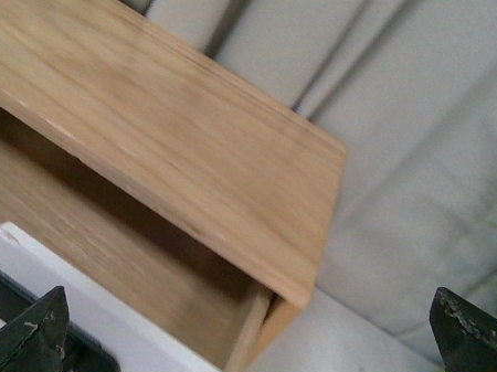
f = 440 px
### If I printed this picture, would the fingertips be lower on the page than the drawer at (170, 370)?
No.

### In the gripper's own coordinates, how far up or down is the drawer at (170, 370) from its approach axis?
9.9 centimetres down.

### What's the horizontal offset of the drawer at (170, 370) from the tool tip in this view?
2.4 centimetres to the left.

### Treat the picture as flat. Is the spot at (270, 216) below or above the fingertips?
Above.

